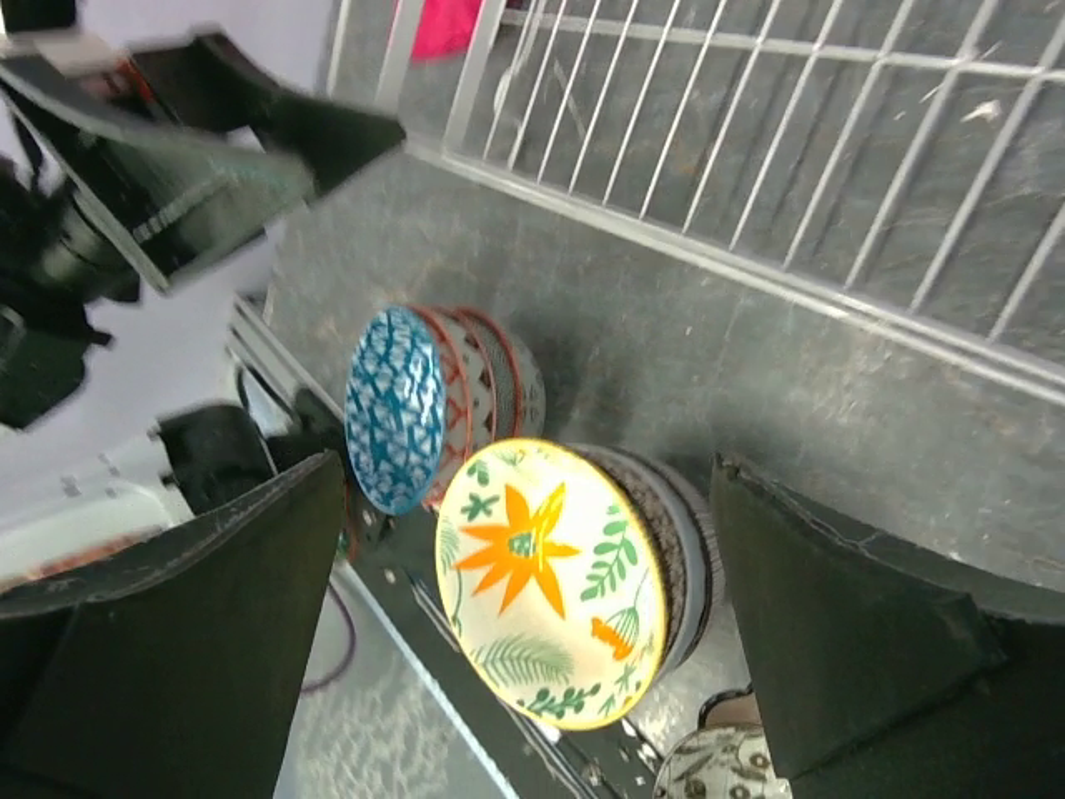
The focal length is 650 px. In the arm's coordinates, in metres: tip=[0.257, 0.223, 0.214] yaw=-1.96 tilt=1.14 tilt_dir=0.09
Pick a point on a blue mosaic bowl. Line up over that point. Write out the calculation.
Blue mosaic bowl: at (396, 398)
Spot straight below the gripper: (839, 453)
Gap right in the picture ≈ -0.251 m
Gap up in the picture ≈ 0.032 m
Picture right, in the arm's axes = (cos(yaw), sin(yaw)) = (cos(-1.96), sin(-1.96)) = (-0.379, -0.925)
Picture up, in the arm's axes = (-sin(yaw), cos(yaw)) = (0.925, -0.379)
Move = gap right × picture right + gap up × picture up = -0.251 × (-0.379, -0.925) + 0.032 × (0.925, -0.379) = (0.125, 0.220) m
Target = tip + move = (0.257, 0.223) + (0.125, 0.220) = (0.382, 0.443) m
Distance to move = √(0.125² + 0.220²) = 0.253 m
Lined up already (within 0.02 m)? 0.253 ≥ 0.02, so no
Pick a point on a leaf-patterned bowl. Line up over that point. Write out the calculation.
Leaf-patterned bowl: at (549, 575)
Spot straight below the gripper: (839, 453)
Gap right in the picture ≈ -0.114 m
Gap up in the picture ≈ -0.061 m
Picture right, in the arm's axes = (cos(yaw), sin(yaw)) = (cos(-1.96), sin(-1.96)) = (-0.379, -0.925)
Picture up, in the arm's axes = (-sin(yaw), cos(yaw)) = (0.925, -0.379)
Move = gap right × picture right + gap up × picture up = -0.114 × (-0.379, -0.925) + (-0.061) × (0.925, -0.379) = (-0.013, 0.129) m
Target = tip + move = (0.257, 0.223) + (-0.013, 0.129) = (0.244, 0.352) m
Distance to move = √((-0.013)² + 0.129²) = 0.130 m
Lined up already (within 0.02 m)? 0.130 ≥ 0.02, so no
